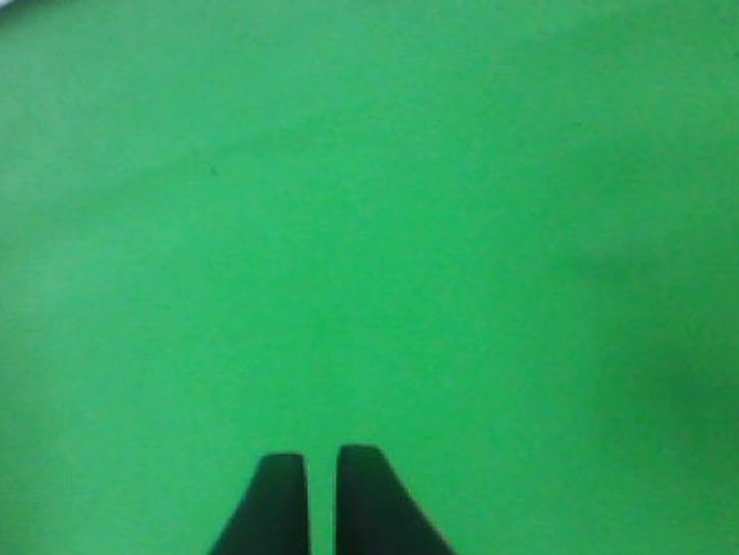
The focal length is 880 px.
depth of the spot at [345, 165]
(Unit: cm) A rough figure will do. The spot at [345, 165] sits about 23 cm away.
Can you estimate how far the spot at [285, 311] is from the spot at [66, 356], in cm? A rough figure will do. Best guess: 8 cm.
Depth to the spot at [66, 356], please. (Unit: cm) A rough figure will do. The camera is 27 cm from the spot at [66, 356].
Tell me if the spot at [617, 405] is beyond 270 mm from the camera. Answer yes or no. No
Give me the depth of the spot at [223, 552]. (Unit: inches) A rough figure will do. I'd say 3 in.
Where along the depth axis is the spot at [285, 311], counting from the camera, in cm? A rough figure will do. Around 24 cm.
